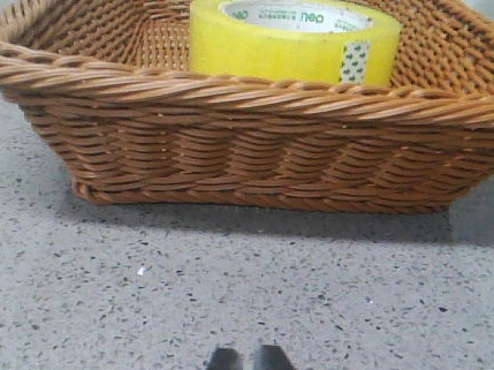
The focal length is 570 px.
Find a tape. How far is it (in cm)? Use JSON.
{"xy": [293, 39], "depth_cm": 25.4}
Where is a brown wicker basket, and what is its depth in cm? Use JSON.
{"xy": [270, 128], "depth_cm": 20.7}
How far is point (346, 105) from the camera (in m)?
0.20
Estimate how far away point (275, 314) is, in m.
0.20
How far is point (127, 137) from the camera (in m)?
0.21
